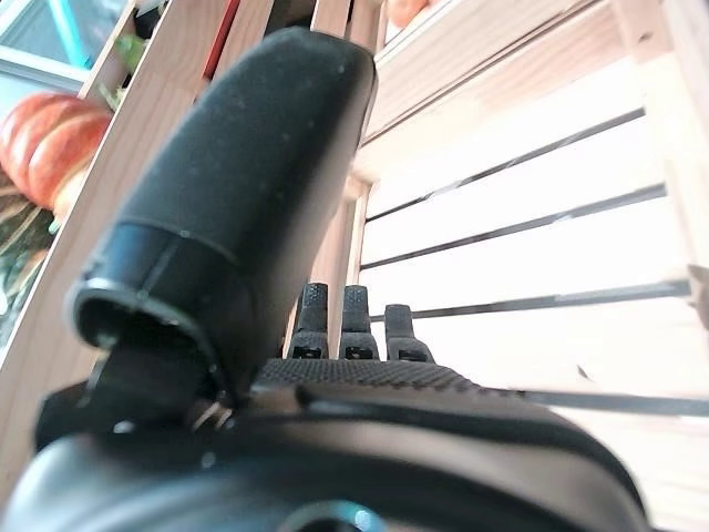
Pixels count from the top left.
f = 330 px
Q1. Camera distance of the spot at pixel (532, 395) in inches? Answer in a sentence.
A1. The spot at pixel (532, 395) appears at a camera distance of 10.7 in.

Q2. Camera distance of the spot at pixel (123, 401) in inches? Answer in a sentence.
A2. The spot at pixel (123, 401) appears at a camera distance of 2.1 in.

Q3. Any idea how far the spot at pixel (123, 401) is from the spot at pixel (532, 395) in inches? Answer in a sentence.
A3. The distance from the spot at pixel (123, 401) to the spot at pixel (532, 395) is 12.1 in.

